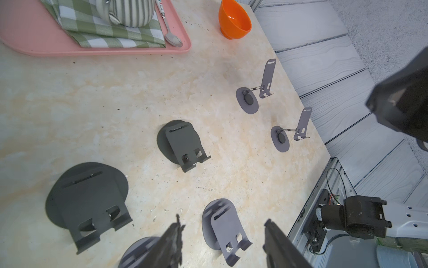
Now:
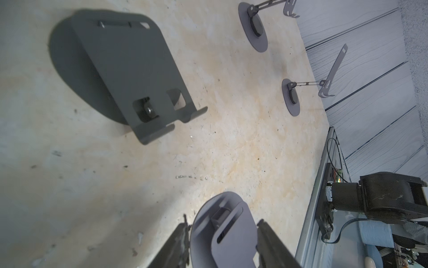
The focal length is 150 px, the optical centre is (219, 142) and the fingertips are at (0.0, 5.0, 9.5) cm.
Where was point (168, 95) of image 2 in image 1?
[194, 151]
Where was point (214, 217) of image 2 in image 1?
[214, 209]
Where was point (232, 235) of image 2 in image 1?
[222, 218]
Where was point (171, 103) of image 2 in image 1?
[195, 154]
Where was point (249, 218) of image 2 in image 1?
[235, 213]
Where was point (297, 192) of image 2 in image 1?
[283, 208]
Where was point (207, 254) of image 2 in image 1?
[209, 224]
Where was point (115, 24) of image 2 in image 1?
[176, 127]
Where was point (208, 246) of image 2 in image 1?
[209, 220]
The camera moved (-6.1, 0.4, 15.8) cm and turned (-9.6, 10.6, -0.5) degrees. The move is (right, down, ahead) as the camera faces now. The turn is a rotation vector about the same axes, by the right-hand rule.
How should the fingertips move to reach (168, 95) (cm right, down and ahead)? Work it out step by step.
Match in image 1: (194, 151)
Lens distortion: small, but non-square pixels can throw off triangulation
Estimated depth ≈ 12.1 cm
Right of the camera ≈ -4.1 cm
Down from the camera ≈ -3.5 cm
From the fingertips = (right, down, depth) - fingertips = (-4.1, -3.5, 12.1) - (0.0, 5.0, 9.5) = (-4.1, -8.5, 2.6) cm
Between the fingers? no
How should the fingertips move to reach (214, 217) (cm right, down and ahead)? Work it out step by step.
Match in image 1: (214, 209)
Lens distortion: small, but non-square pixels can throw off triangulation
Estimated depth ≈ 15.0 cm
Right of the camera ≈ -0.5 cm
Down from the camera ≈ 7.1 cm
From the fingertips = (right, down, depth) - fingertips = (-0.5, 7.1, 15.0) - (0.0, 5.0, 9.5) = (-0.5, 2.1, 5.5) cm
Between the fingers? no
